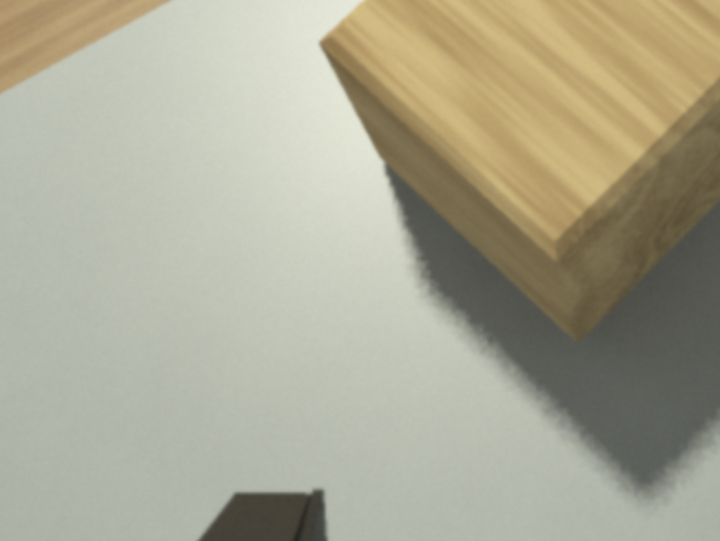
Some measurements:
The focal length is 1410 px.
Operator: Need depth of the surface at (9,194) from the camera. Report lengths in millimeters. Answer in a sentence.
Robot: The surface at (9,194) is at a depth of 203mm.
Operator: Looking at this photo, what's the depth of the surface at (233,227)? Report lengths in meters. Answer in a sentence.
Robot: In camera coordinates, the surface at (233,227) has a depth of 0.194m.
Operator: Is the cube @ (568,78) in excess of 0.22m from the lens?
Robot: No
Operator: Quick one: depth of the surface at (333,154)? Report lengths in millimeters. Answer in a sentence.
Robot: The surface at (333,154) appears at a camera distance of 194mm.
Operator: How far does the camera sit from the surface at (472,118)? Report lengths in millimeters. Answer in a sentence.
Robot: The surface at (472,118) appears at a camera distance of 150mm.
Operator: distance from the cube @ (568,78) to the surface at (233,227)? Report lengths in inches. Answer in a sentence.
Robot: The estimated distance from the surface at (233,227) to the cube @ (568,78) is 2.4in.
